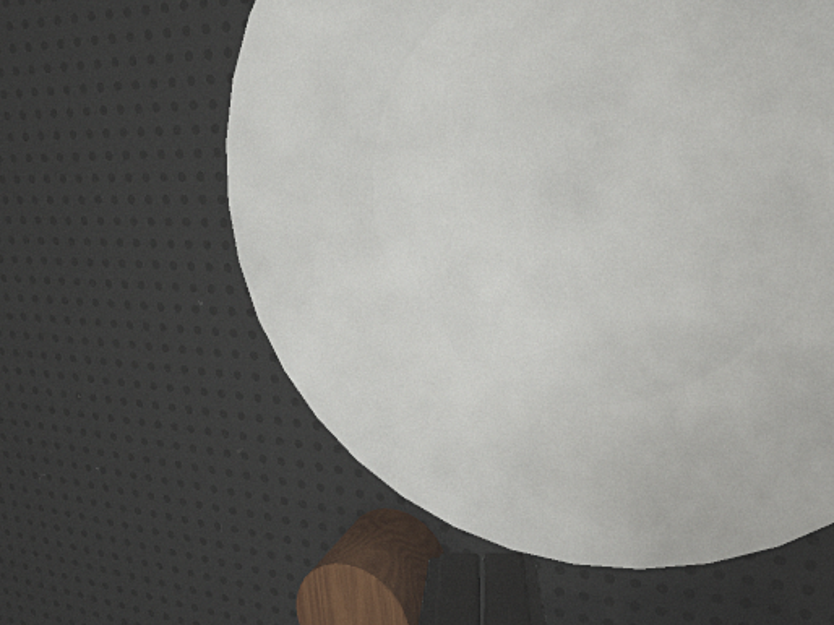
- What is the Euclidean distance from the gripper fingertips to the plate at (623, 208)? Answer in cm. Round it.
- 12 centimetres.
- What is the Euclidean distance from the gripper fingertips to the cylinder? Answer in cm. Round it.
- 11 centimetres.
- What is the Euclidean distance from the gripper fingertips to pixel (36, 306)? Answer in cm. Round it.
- 28 centimetres.
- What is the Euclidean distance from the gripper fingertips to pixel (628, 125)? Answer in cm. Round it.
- 14 centimetres.
